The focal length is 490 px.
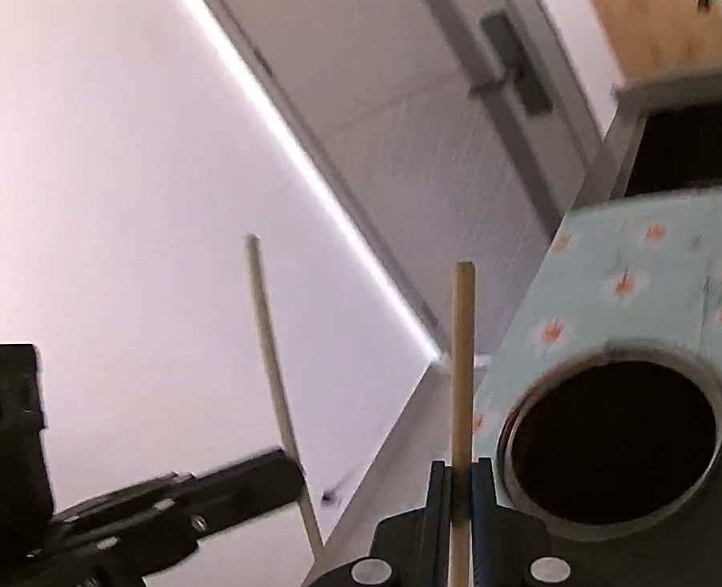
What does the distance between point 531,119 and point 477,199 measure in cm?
32.4

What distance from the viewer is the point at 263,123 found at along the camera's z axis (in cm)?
157.1

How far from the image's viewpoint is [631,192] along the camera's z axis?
0.65 meters

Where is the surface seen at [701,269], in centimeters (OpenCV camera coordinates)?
(35.1, -3.6, 42.6)

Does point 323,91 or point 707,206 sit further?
point 323,91

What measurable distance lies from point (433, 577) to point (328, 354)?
63.84 inches

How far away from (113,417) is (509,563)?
53.58 inches

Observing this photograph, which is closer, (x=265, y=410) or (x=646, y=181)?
(x=646, y=181)

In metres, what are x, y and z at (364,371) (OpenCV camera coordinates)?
(0.010, 0.281, 1.775)

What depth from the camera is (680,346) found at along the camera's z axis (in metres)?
0.37

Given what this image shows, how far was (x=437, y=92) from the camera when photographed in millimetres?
1231

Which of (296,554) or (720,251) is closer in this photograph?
(720,251)

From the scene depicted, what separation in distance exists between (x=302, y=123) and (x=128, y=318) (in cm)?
80.4

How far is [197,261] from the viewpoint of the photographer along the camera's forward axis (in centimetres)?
141.2

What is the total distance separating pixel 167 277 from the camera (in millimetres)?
1347

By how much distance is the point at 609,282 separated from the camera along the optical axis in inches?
19.70

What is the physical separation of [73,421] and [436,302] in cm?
128.9

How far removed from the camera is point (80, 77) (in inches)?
46.11

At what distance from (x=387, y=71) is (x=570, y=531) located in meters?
1.31

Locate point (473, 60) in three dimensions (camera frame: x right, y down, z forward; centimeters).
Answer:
(25.3, -58.6, 110.6)

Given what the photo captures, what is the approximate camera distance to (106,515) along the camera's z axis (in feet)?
0.56

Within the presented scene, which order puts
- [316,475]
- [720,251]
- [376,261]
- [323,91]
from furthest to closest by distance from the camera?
[376,261], [316,475], [323,91], [720,251]

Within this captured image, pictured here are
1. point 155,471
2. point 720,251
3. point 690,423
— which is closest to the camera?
point 690,423
